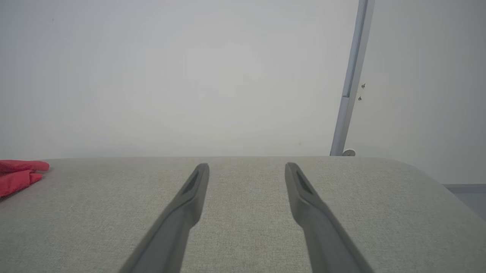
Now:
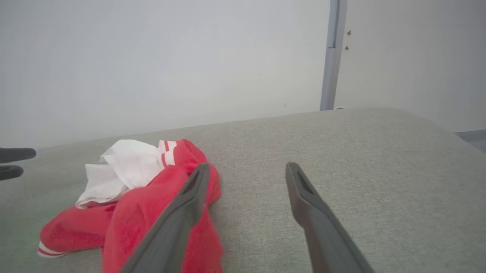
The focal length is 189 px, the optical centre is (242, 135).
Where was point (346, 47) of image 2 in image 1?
[359, 98]
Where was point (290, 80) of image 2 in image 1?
[305, 121]
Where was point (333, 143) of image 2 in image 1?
[340, 193]
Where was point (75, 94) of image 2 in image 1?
[111, 111]
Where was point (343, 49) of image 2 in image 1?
[356, 99]
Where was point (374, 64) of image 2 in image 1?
[385, 115]
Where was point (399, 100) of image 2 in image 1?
[407, 149]
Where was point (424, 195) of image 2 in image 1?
[416, 254]
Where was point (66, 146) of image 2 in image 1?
[96, 158]
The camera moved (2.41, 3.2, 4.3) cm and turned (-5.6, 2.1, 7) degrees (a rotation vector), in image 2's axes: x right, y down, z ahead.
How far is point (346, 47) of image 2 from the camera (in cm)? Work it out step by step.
Same point in image 1: (359, 98)
Lens distortion: small
Without the rotation = (359, 98) rotated by (5.6, -2.1, -7) degrees = (346, 66)
Disparity in y = 66 - 47 = 19 px
Pixels from centre = 66 - 135 = -69 px
Depth = (focal length * move down - pixels from centre * move ahead) / disparity = (189 * 3.2 - (-69) * 4.3) / 19 = (604.8 - (-296.7)) / 19 = 901.5 / 19 = 47.4 cm
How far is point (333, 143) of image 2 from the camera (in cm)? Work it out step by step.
Same point in image 1: (340, 193)
Lens distortion: small
Without the rotation = (340, 193) rotated by (5.6, -2.1, -7) degrees = (334, 161)
Disparity in y = 161 - 143 = 18 px
Pixels from centre = 161 - 135 = 26 px
Depth = (focal length * move down - pixels from centre * move ahead) / disparity = (189 * 3.2 - 26 * 4.3) / 18 = (604.8 - 111.8) / 18 = 493 / 18 = 27.4 cm
